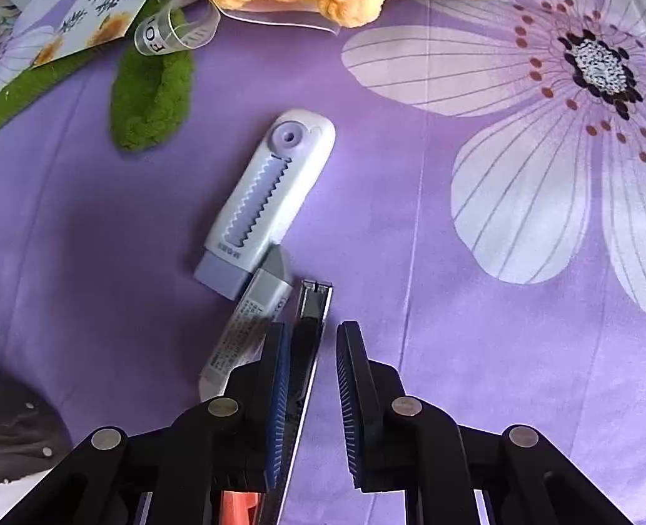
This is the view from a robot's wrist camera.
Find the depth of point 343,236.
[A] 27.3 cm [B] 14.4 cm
[B]
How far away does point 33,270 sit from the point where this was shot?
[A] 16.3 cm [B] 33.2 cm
[A]
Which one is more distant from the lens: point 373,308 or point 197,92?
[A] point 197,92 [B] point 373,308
[A]
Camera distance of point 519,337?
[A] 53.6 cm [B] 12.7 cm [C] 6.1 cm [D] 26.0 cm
[B]
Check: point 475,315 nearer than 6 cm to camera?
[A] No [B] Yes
[A]
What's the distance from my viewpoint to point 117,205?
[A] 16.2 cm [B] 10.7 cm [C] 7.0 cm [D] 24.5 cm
[A]
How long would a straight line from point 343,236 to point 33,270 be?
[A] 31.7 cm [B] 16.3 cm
[B]
